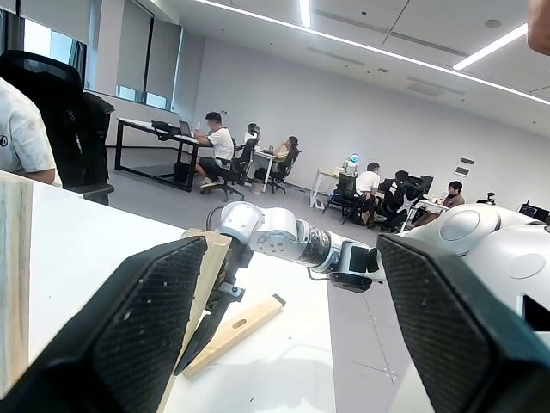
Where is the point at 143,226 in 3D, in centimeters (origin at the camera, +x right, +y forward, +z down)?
(-36.2, 67.4, 0.6)

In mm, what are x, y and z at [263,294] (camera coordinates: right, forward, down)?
(-45, 568, 153)

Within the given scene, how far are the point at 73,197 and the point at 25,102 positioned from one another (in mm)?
510

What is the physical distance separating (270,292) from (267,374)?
211 millimetres

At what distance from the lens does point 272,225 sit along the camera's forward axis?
0.345 metres

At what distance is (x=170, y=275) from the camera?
7.3cm

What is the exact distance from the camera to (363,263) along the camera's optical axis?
414mm

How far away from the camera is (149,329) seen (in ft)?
0.212

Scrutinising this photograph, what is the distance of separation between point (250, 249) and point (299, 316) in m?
0.268

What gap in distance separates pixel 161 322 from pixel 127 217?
73.6cm

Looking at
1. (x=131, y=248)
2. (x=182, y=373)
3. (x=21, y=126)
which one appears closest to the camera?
(x=182, y=373)

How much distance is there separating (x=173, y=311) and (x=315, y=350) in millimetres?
442

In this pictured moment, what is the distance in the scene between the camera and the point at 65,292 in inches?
15.86

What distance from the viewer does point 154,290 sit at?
0.066 m

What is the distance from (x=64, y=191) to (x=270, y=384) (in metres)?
0.748

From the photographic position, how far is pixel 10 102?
0.859 meters

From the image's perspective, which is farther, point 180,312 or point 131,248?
point 131,248

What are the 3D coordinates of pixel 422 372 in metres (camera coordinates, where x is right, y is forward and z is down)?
(0.038, 0.072, 0.040)

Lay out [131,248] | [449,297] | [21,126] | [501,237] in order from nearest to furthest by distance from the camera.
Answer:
1. [449,297]
2. [501,237]
3. [131,248]
4. [21,126]

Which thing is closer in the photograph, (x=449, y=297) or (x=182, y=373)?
(x=449, y=297)

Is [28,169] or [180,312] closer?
[180,312]

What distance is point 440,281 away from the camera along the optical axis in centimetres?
6.3

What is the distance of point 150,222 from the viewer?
2.315ft
